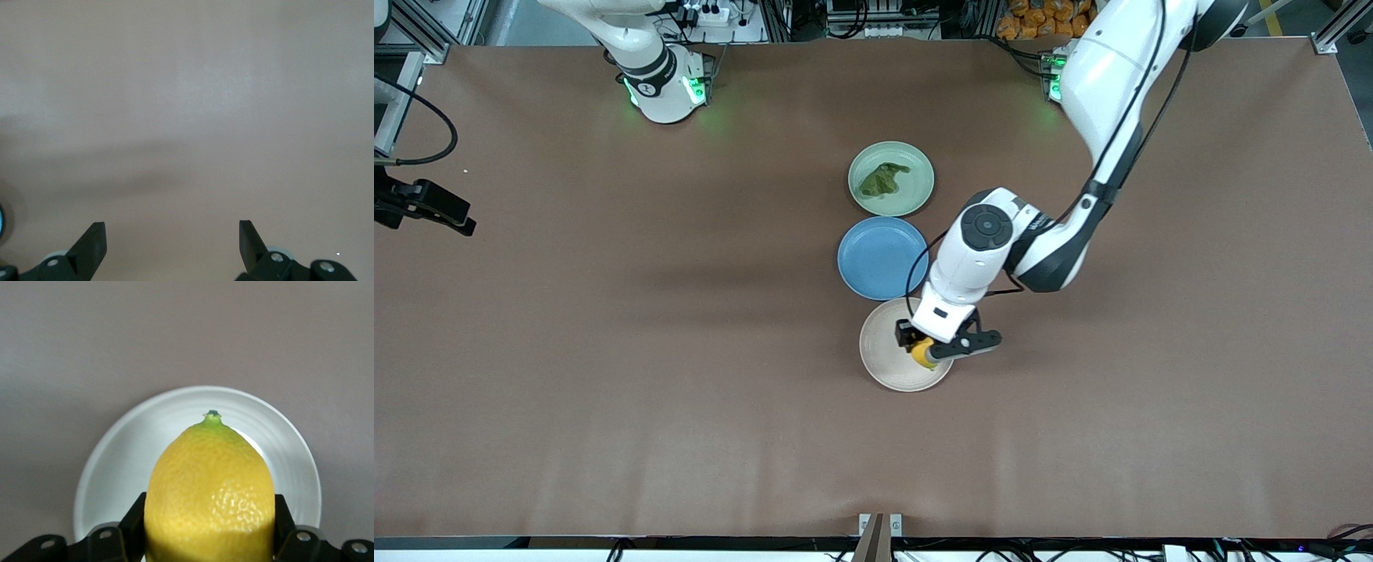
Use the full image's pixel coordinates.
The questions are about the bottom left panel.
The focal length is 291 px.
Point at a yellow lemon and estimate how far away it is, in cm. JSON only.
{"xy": [209, 492], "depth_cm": 11.9}
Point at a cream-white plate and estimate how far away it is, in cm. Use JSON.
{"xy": [116, 455], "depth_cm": 22.3}
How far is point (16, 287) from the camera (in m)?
0.226
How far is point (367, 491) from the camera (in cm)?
29.1
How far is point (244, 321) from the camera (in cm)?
26.7
